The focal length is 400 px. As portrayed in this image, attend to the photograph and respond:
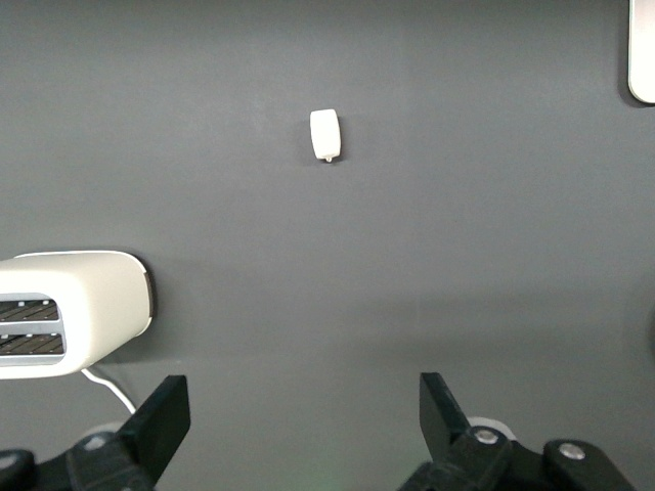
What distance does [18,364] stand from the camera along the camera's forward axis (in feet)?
1.52

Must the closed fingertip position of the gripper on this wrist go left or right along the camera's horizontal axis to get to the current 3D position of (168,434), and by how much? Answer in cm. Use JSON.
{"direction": "left", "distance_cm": 4.5}

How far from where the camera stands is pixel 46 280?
439mm

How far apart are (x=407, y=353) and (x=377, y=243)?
0.578 feet

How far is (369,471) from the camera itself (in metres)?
0.64

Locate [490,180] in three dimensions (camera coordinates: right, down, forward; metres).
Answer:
(0.228, -0.099, 0.564)

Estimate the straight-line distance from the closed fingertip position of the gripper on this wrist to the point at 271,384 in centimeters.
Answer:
49.2

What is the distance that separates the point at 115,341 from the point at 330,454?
0.37 metres

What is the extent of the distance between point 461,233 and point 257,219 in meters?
0.30

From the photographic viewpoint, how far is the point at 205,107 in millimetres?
568

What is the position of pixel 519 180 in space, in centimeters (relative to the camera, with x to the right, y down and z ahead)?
(26.9, -9.9, 56.2)

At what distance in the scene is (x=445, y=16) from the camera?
21.07 inches

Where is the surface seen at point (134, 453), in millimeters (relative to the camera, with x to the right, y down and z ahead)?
(-56, 59, 113)

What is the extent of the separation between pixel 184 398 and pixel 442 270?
1.603ft

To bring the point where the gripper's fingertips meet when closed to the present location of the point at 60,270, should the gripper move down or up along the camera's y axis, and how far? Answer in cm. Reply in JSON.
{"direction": "up", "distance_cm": 3.8}

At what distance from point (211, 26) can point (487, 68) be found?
1.275 feet

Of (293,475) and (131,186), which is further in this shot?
(293,475)

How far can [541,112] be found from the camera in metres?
0.55

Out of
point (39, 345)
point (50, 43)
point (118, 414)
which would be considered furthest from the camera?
point (118, 414)

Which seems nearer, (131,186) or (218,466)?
(131,186)

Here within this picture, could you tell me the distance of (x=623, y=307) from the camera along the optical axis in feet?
1.91

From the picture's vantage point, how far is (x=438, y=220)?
22.68 inches

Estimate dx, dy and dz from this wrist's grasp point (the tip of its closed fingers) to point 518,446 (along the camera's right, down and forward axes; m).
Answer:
(0.062, -0.008, -0.055)

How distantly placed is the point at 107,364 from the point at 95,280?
218 mm

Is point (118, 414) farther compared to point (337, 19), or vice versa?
point (118, 414)

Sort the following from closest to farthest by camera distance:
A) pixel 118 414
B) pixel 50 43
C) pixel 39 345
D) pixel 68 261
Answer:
pixel 39 345 < pixel 68 261 < pixel 50 43 < pixel 118 414

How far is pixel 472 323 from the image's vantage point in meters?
0.60
